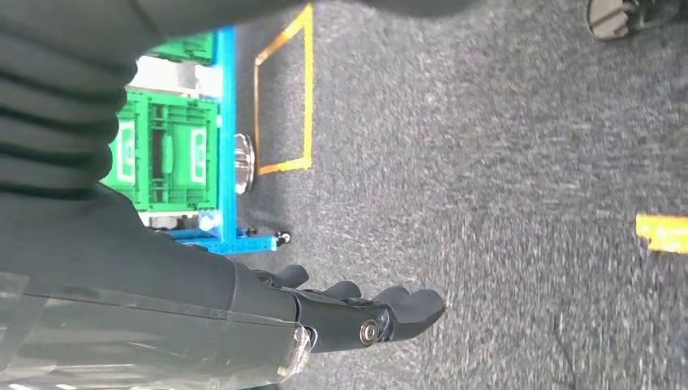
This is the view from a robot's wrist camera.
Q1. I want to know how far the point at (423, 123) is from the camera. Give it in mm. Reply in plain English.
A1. The point at (423, 123) sits 541 mm from the camera.

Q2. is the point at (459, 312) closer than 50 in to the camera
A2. Yes

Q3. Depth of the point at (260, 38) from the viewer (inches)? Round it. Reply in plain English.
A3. The range from the camera to the point at (260, 38) is 42 in.

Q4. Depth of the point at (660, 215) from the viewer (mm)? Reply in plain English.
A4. Relative to the camera, the point at (660, 215) sits at a depth of 311 mm.

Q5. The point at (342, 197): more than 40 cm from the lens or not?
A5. Yes

